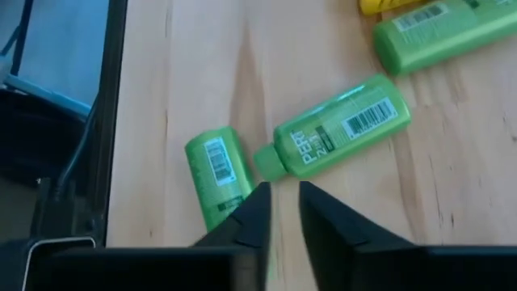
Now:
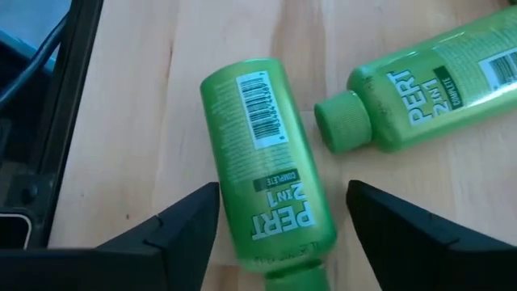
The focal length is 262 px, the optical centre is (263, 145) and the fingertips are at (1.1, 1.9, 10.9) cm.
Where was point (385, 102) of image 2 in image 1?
[289, 151]
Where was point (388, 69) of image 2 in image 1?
[291, 129]
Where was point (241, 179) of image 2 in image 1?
[211, 204]
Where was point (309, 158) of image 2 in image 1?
[252, 187]
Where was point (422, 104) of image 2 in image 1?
[310, 151]
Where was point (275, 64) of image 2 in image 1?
[228, 129]
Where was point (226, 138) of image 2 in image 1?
[201, 181]
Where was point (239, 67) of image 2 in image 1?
[205, 136]
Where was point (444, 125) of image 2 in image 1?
[324, 163]
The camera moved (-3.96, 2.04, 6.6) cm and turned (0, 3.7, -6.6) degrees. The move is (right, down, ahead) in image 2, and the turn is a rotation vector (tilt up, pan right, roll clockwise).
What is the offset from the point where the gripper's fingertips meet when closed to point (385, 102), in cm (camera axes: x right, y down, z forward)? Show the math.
In image 1: (289, 151)
Lens distortion: small
With the camera's turn undone = (289, 151) rotated by (0, -3.7, 6.6) degrees = (271, 153)
Disparity in x = 271 − 385 = -114 px
Pixels from centre = 271 − 263 = 8 px
Depth = (focal length × move right − pixels from centre × move ahead) / disparity = (262 × (-3.96) − 8 × 6.6) / (-114) = (-1037.52 − 52.8) / (-114) = -1090.32 / (-114) = 9.6 cm
Right of the camera = (x − centre x) × depth / focal length = (385 − 263) × 9.6 / 262 = 4.5 cm
Down from the camera = (y − centre y) × depth / focal length = (102 − 145) × 9.6 / 262 = -1.6 cm
From the fingertips = (right, down, depth) − fingertips = (4.5, -1.6, 9.6) − (1.1, 1.9, 10.9) = (3.4, -3.5, -1.3) cm
Between the fingers? no
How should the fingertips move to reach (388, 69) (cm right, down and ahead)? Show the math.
In image 1: (291, 129)
Lens distortion: small
With the camera's turn undone = (291, 129) rotated by (0, -3.7, 6.6) degrees = (276, 131)
Disparity in x = 276 − 388 = -112 px
Pixels from centre = 276 − 263 = 13 px
Depth = (focal length × move right − pixels from centre × move ahead) / disparity = (262 × (-3.96) − 13 × 6.6) / (-112) = (-1037.52 − 85.8) / (-112) = -1123.32 / (-112) = 10.0 cm
Right of the camera = (x − centre x) × depth / focal length = (388 − 263) × 10.0 / 262 = 4.8 cm
Down from the camera = (y − centre y) × depth / focal length = (69 − 145) × 10.0 / 262 = -2.9 cm
From the fingertips = (right, down, depth) − fingertips = (4.8, -2.9, 10.0) − (1.1, 1.9, 10.9) = (3.7, -4.8, -0.9) cm
Between the fingers? no
